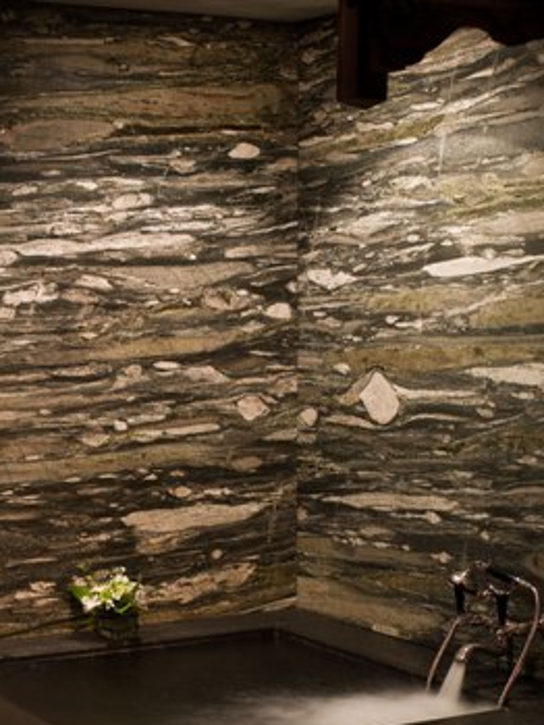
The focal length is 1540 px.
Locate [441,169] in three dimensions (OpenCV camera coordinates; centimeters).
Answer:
(56, -64, 515)

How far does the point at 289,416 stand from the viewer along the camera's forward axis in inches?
231

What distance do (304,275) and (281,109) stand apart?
0.63m

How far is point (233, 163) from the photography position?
5693 millimetres

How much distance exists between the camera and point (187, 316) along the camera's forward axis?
560 centimetres

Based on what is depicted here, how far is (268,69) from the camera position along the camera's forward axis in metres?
5.76

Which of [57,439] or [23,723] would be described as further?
[57,439]

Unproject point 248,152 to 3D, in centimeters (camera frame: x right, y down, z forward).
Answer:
(-9, -78, 572)

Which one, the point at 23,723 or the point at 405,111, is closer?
the point at 23,723

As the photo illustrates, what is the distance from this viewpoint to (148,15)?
5482mm

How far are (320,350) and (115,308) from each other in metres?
0.81

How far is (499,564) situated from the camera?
16.1ft

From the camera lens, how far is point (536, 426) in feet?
15.7

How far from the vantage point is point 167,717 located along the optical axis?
451 centimetres

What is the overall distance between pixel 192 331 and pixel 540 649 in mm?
1735

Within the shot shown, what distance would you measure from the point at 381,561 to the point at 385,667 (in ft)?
1.68

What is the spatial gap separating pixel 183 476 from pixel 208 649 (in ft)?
2.09

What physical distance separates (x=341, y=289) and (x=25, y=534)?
1444 millimetres

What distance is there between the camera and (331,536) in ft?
18.7

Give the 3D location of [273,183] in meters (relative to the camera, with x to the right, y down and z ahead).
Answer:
(0.00, -0.67, 5.79)

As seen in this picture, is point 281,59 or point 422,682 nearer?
point 422,682
